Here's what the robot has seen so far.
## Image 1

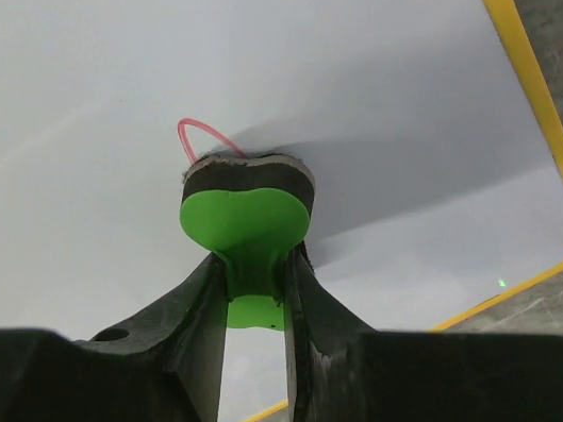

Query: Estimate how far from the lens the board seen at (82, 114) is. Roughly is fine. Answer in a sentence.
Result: The image puts the board seen at (82, 114) at a depth of 12 centimeters.
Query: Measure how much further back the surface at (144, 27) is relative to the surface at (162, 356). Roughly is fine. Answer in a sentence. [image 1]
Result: The depth of the surface at (144, 27) exceeds that of the surface at (162, 356) by 5 centimeters.
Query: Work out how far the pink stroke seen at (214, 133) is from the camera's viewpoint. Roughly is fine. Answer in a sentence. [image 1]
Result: Judging by eye, the pink stroke seen at (214, 133) is 13 centimeters from the camera.
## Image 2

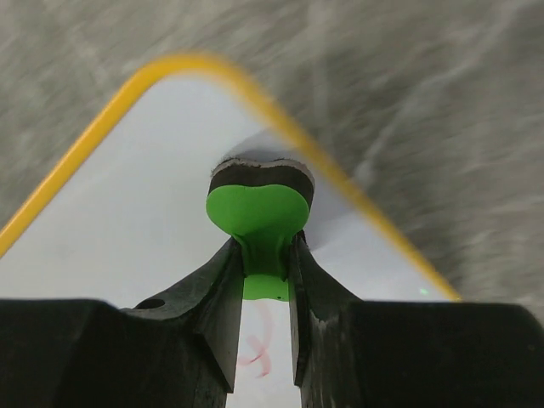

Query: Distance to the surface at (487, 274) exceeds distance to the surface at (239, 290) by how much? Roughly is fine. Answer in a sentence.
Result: The offset in depth of the surface at (487, 274) relative to the surface at (239, 290) is 14 centimeters.
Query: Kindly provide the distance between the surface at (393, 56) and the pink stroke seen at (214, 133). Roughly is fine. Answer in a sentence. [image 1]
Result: The distance separating the surface at (393, 56) and the pink stroke seen at (214, 133) is roughly 7 centimeters.
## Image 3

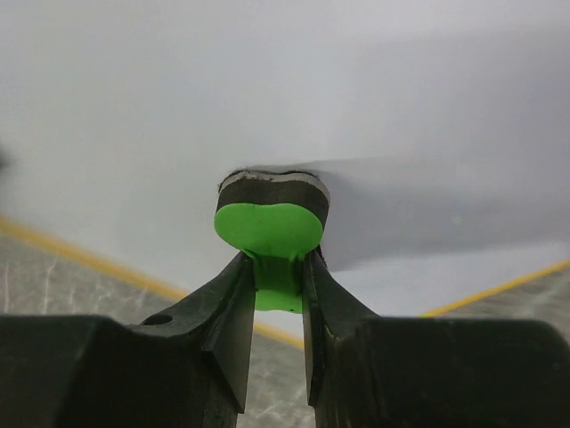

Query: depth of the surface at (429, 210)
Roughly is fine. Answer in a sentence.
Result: The distance from the camera to the surface at (429, 210) is 14 centimeters.
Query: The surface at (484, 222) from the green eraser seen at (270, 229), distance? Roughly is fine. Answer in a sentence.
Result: distance from the surface at (484, 222) to the green eraser seen at (270, 229) is roughly 10 centimeters
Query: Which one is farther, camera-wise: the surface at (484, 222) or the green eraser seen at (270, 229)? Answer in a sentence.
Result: Of the surface at (484, 222) and the green eraser seen at (270, 229), the one with the larger depth is the surface at (484, 222).
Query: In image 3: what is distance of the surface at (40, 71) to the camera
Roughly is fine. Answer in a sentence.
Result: The camera is separated from the surface at (40, 71) by 10 centimeters.
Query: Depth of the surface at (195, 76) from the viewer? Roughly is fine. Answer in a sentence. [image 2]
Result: The camera is separated from the surface at (195, 76) by 12 centimeters.
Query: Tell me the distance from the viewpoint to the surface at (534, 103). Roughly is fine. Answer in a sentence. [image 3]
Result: The depth of the surface at (534, 103) is 11 centimeters.
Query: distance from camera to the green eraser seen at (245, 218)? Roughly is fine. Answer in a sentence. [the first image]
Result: Along the camera's viewing axis, the green eraser seen at (245, 218) is 12 centimeters out.
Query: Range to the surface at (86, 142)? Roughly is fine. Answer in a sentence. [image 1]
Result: The surface at (86, 142) appears at a camera distance of 13 centimeters.
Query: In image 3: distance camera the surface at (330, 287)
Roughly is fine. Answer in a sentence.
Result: The depth of the surface at (330, 287) is 10 centimeters.
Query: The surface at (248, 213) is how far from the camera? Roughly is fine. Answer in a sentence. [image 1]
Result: The distance from the camera to the surface at (248, 213) is 12 centimeters.
